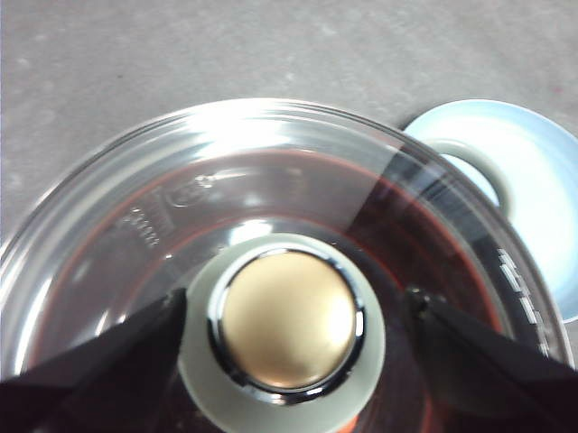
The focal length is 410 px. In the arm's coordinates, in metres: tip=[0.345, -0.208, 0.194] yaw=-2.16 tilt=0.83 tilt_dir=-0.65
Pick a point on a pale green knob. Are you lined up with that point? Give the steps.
Pale green knob: pixel (287, 326)
Going straight down, the gripper lands at: (295, 299)
Offset right in the picture ≈ -0.004 m
Offset up in the picture ≈ -0.011 m
Picture right, in the arm's axes = (cos(yaw), sin(yaw)) = (cos(-2.16), sin(-2.16)) = (-0.556, -0.831)
Picture up, in the arm's axes = (-sin(yaw), cos(yaw)) = (0.831, -0.556)
Move = offset right * picture right + offset up * picture up = -0.004 * (-0.556, -0.831) + (-0.011) * (0.831, -0.556) = (-0.007, 0.009) m
Target = tip + move = (0.345, -0.208) + (-0.007, 0.009) = (0.338, -0.199) m
Distance to move = sqrt((-0.007)^2 + 0.009^2) = 0.011 m
Lined up (within 0.02 m)? 0.011 < 0.02, so yes
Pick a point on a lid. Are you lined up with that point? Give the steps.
Lid: pixel (271, 172)
Going straight down, the gripper lands at: (295, 299)
Offset right in the picture ≈ -0.010 m
Offset up in the picture ≈ 0.086 m
Picture right, in the arm's axes = (cos(yaw), sin(yaw)) = (cos(-2.16), sin(-2.16)) = (-0.556, -0.831)
Picture up, in the arm's axes = (-sin(yaw), cos(yaw)) = (0.831, -0.556)
Move = offset right * picture right + offset up * picture up = -0.010 * (-0.556, -0.831) + 0.086 * (0.831, -0.556) = (0.077, -0.040) m
Target = tip + move = (0.345, -0.208) + (0.077, -0.040) = (0.422, -0.248) m
Distance to move = sqrt(0.077^2 + (-0.040)^2) = 0.087 m
Lined up (within 0.02 m)? 0.087 >= 0.02, so no
